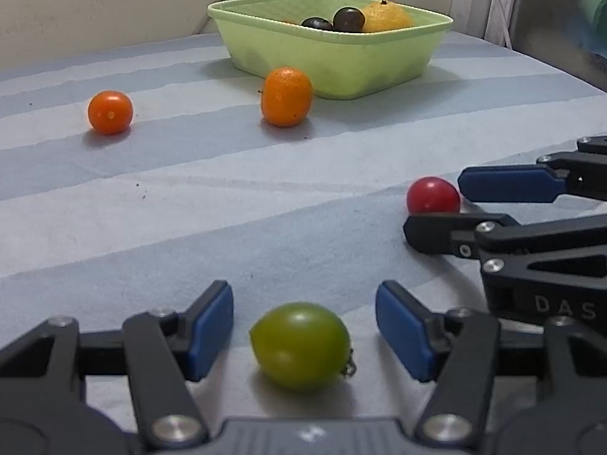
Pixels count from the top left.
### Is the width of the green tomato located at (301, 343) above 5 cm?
no

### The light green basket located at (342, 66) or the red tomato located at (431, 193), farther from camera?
The light green basket is farther.

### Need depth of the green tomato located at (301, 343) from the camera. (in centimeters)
The green tomato located at (301, 343) sits about 12.7 cm away.

